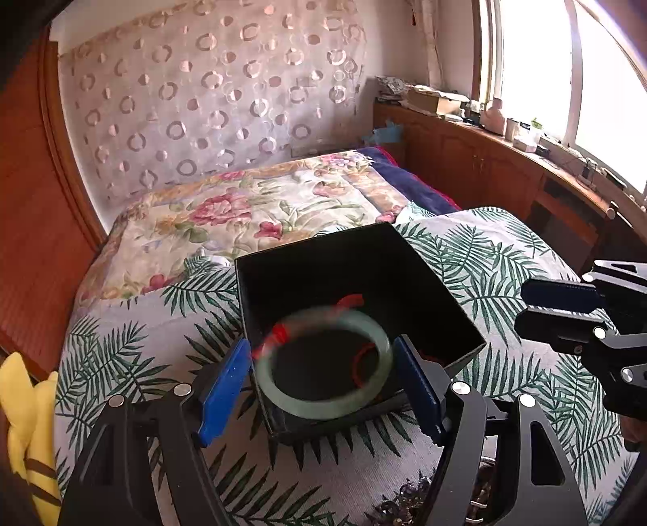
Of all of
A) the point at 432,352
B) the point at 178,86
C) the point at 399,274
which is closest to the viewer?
the point at 432,352

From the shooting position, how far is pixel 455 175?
1291 millimetres

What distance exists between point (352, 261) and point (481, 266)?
0.159 metres

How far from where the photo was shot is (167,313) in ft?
0.691

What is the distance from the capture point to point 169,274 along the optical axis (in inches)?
25.09

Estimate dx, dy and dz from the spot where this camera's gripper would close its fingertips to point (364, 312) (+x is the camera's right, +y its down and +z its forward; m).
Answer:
(0.035, -0.004, 0.075)

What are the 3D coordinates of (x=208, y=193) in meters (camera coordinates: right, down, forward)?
(-0.528, -0.381, 1.023)

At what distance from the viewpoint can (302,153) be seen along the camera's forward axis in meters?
1.859

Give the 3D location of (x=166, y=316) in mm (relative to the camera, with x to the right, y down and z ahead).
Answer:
(-154, 40, 208)

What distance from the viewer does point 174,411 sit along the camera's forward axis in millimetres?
58

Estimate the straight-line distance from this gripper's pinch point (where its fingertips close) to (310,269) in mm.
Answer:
77

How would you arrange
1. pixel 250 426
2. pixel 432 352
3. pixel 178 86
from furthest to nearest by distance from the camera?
pixel 178 86 > pixel 432 352 > pixel 250 426

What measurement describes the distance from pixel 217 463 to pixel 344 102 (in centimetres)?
214.4

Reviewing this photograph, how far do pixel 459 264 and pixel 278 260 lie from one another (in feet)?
0.628

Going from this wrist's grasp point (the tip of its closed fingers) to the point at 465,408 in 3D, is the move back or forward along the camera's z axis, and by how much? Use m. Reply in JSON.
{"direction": "back", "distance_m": 0.071}

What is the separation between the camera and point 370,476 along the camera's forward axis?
0.380 ft

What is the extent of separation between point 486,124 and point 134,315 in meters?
1.809

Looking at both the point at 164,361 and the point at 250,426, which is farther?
the point at 164,361

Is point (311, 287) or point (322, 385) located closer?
point (322, 385)

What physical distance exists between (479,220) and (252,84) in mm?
1801

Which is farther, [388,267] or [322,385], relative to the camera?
[388,267]

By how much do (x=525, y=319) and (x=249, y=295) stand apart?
0.181 meters

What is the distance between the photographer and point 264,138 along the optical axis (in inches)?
65.73

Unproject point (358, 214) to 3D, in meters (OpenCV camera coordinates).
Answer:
(0.119, -0.206, 0.822)

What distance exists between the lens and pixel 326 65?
137.4cm

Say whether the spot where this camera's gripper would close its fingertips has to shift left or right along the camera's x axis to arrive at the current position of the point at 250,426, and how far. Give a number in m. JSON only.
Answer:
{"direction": "left", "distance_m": 0.049}

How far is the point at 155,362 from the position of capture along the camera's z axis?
6.78 inches
